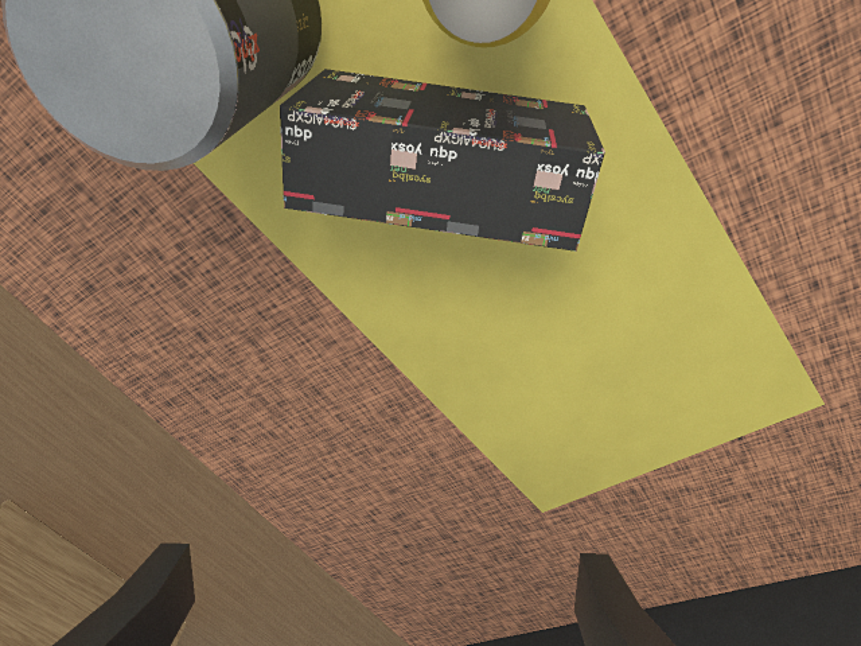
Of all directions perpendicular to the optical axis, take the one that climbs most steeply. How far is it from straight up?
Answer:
~55 deg
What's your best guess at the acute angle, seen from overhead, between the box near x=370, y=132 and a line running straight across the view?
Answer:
~6 deg
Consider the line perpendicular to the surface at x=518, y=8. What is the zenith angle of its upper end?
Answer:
~0 deg
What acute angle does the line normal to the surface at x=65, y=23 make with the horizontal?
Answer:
~90 deg
